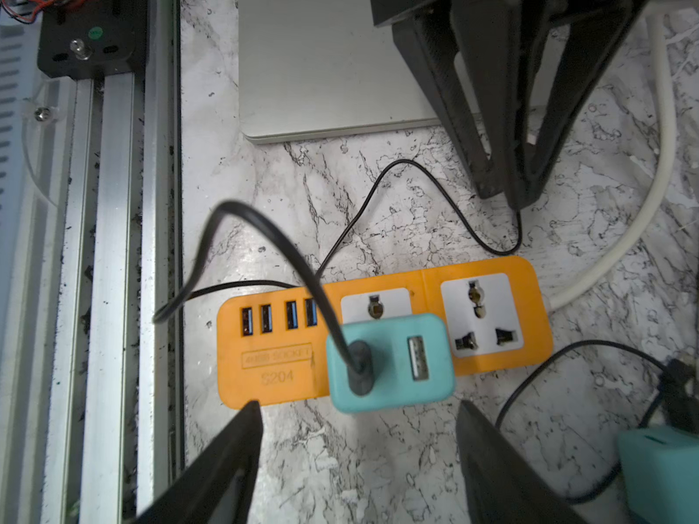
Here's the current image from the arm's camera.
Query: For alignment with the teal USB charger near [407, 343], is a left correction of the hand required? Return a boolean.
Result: False
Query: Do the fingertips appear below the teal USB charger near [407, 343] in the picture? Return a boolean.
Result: True.
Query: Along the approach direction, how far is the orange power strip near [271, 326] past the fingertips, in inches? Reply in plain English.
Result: Projected onto the approach axis, the distance from the fingertips to the orange power strip near [271, 326] comes to 2.0 inches.
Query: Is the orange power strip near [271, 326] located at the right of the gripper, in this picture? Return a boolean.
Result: False
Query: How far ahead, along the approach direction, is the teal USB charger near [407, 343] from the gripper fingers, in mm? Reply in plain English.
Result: Along the tool axis, the teal USB charger near [407, 343] sits beyond the tool tip by 11 millimetres.
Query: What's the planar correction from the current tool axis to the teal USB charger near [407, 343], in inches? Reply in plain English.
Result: The in-plane displacement from the gripper axis to the teal USB charger near [407, 343] amounts to 0.6 inches to the right and 0.9 inches up.
